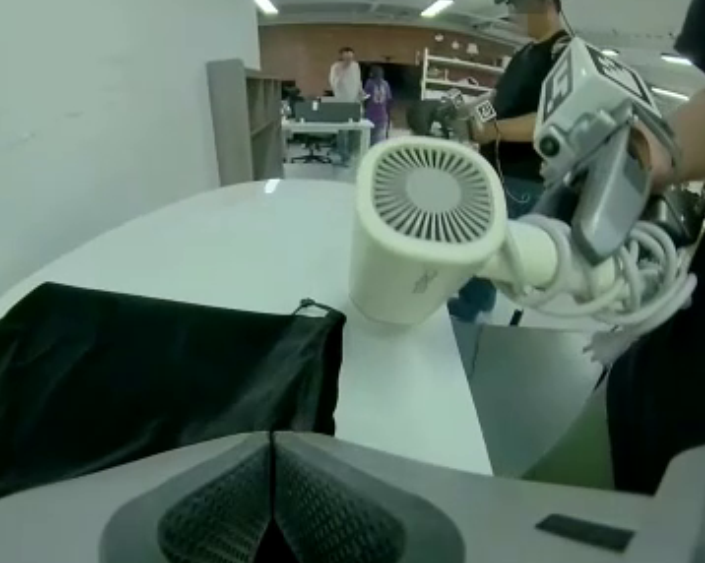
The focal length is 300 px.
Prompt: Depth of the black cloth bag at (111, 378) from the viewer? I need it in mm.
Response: It's 172 millimeters away.

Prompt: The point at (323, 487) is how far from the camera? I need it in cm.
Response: Depth: 7.7 centimeters.

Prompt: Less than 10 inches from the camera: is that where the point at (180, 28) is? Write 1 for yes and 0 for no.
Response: 0

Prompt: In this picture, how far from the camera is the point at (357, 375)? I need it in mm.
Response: Somewhere near 231 millimeters.

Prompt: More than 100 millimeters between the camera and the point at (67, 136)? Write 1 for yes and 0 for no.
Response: 1

